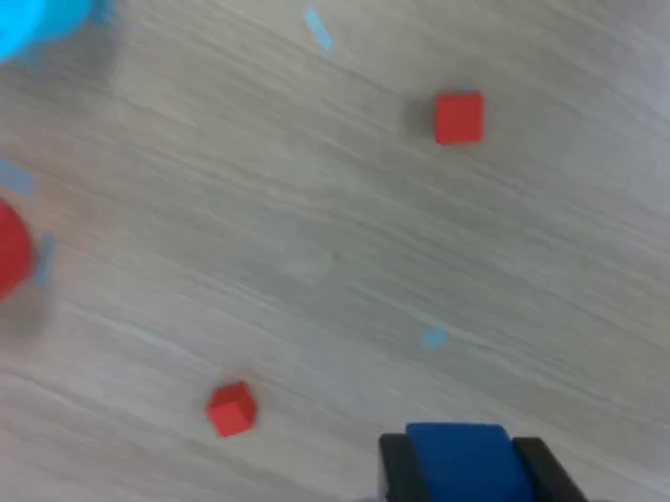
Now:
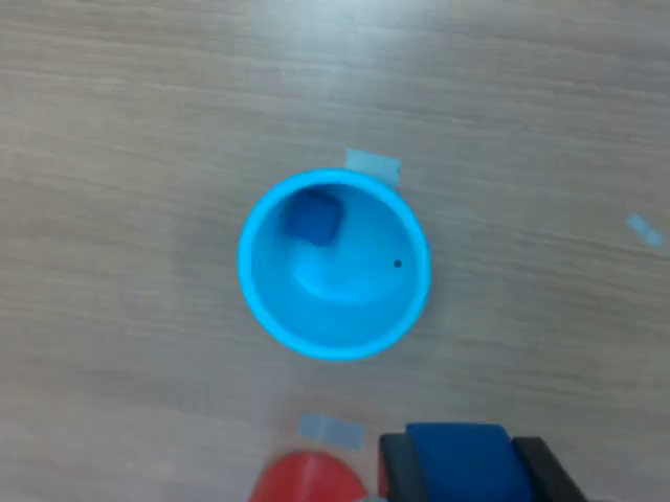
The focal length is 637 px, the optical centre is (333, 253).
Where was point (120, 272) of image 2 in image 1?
out of view
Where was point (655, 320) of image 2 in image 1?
[318, 128]
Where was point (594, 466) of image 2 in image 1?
[243, 259]
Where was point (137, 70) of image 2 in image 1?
out of view
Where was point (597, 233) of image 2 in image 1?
[278, 25]
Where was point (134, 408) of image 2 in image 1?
out of view
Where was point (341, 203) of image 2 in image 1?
out of view
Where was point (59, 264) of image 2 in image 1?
out of view
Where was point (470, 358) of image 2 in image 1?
[145, 128]
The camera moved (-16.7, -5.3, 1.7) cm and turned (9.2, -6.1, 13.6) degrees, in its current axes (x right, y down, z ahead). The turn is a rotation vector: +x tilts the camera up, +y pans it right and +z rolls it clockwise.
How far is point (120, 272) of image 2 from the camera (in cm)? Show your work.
Same point in image 1: out of view, so can't triangulate
Depth ≈ 42.2 cm
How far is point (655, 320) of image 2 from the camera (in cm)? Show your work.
Same point in image 1: (318, 128)
Lens distortion: small
Without the rotation = (318, 128) rotated by (-9.2, 6.1, -13.6) degrees = (369, 230)
Shift in x = 369 − 655 = -286 px
Pixels from centre = 369 − 333 = 36 px
Depth = (focal length × move right − pixels from centre × move ahead) ÷ shift = (637 × (-16.7) − 36 × 1.7) ÷ (-286) = (-10637.9 − 61.2) ÷ (-286) = -10699.1 ÷ (-286) = 37.4 cm
